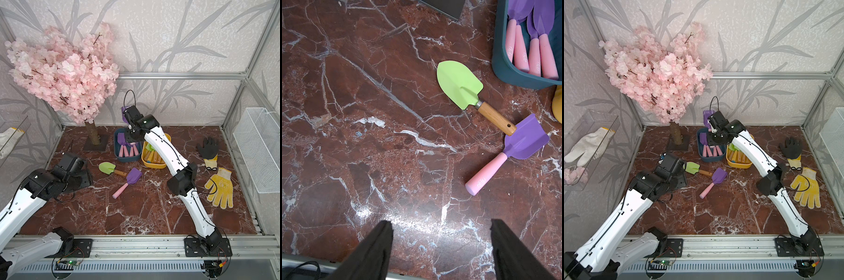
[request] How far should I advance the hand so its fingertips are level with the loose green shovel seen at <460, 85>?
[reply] 271 mm.
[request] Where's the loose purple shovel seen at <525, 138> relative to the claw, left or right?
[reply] Right.
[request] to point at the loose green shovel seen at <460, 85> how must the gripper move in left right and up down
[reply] Right: 40 mm; up: 36 mm.
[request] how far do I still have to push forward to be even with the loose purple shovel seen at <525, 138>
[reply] 235 mm.
